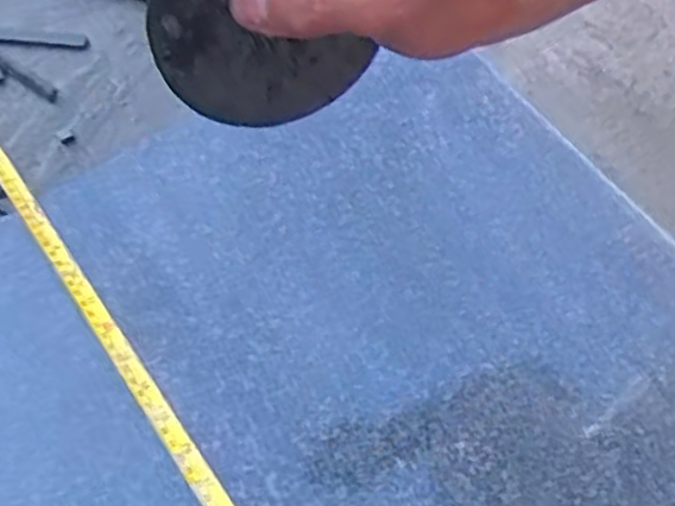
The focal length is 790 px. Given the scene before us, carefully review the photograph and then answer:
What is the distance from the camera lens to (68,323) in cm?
63.4

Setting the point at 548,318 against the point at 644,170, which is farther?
the point at 644,170

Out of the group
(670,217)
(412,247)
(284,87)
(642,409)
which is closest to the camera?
(284,87)

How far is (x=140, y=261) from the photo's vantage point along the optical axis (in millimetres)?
658

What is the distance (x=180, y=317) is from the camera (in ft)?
2.075

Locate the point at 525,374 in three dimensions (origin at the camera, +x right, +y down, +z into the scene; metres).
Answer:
(0.146, 0.095, 0.610)

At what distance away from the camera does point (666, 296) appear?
25.12 inches

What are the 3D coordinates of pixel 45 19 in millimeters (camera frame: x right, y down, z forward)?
(-403, -323, 1115)

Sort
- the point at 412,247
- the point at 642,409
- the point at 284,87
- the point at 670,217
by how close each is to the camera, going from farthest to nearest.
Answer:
the point at 670,217
the point at 412,247
the point at 642,409
the point at 284,87

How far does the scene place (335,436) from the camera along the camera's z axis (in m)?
0.587

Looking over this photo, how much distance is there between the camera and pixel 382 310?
63.5cm

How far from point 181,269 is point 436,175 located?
233 mm

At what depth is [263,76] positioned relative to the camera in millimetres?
309

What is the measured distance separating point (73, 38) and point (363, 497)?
80.8 centimetres

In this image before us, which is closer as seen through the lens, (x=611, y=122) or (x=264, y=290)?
(x=264, y=290)

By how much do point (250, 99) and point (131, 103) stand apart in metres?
0.798

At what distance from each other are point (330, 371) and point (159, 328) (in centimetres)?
13.8

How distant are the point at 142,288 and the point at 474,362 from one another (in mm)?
272

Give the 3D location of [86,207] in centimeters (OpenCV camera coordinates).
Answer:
(-21.3, -3.9, 68.3)

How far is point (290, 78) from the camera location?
31.3cm

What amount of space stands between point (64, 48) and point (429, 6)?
942 mm

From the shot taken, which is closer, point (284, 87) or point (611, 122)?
point (284, 87)

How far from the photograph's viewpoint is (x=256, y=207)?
26.83 inches
